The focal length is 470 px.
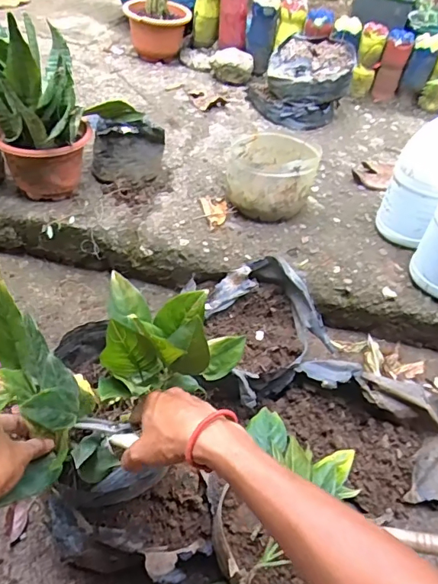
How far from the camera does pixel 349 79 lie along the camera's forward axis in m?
1.345

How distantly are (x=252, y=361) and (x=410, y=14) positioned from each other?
4.635ft

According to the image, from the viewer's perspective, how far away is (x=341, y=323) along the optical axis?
3.360ft

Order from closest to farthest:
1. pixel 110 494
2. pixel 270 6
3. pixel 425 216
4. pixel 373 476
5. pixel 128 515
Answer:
pixel 110 494 < pixel 128 515 < pixel 373 476 < pixel 425 216 < pixel 270 6

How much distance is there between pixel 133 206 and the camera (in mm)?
1053

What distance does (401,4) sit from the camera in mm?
1451

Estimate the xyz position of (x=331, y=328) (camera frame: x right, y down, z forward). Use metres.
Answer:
(0.249, 0.082, 1.036)

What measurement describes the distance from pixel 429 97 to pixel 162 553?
155.7 cm

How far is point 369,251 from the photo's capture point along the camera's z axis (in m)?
1.072

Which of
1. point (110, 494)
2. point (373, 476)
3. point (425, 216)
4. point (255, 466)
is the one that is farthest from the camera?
point (425, 216)

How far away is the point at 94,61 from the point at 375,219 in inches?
42.91

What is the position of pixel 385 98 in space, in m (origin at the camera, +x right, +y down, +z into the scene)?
(0.555, -0.644, 1.561)

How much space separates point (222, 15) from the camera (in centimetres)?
148.2

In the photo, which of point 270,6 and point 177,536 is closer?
point 177,536

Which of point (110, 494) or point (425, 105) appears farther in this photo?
point (425, 105)

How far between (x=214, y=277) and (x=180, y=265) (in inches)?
4.68

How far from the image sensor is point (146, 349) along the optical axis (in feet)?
1.510

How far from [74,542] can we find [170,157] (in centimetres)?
92.4

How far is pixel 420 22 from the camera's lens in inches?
60.40

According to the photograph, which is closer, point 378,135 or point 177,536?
point 177,536

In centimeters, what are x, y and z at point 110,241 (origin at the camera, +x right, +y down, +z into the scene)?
(-23.2, -10.8, 99.8)

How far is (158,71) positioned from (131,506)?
4.632 feet

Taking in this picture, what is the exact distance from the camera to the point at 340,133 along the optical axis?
1.422 meters
